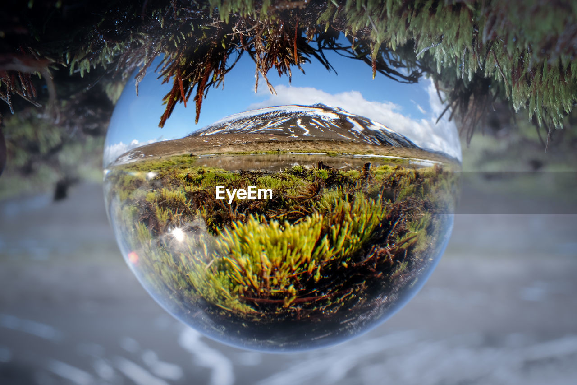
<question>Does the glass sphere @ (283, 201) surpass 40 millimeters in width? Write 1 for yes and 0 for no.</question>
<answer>1</answer>
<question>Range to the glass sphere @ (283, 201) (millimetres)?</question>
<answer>roughly 80 millimeters</answer>
